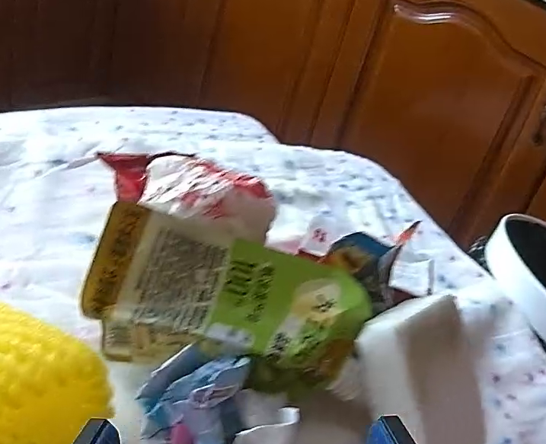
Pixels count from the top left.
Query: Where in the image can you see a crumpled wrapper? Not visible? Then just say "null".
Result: (220, 431)
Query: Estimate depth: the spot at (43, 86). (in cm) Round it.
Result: 137
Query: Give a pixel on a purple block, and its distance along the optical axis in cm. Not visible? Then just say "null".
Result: null
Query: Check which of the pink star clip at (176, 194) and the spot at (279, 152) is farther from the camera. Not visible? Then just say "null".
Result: null
